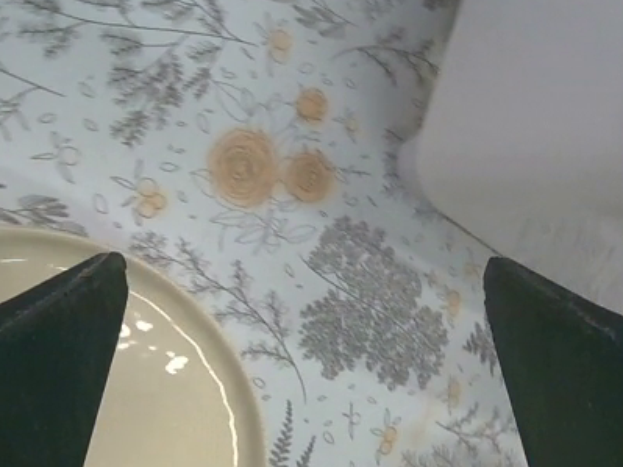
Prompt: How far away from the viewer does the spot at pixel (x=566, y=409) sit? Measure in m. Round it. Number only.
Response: 0.11

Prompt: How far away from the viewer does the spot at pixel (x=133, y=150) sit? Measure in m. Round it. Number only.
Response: 0.27

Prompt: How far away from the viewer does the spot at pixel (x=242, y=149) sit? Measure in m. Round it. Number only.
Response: 0.31

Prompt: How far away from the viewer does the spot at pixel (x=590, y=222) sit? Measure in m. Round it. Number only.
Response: 0.27

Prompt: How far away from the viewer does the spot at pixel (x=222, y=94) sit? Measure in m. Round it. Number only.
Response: 0.30

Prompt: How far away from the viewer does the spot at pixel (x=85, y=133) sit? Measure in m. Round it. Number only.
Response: 0.26

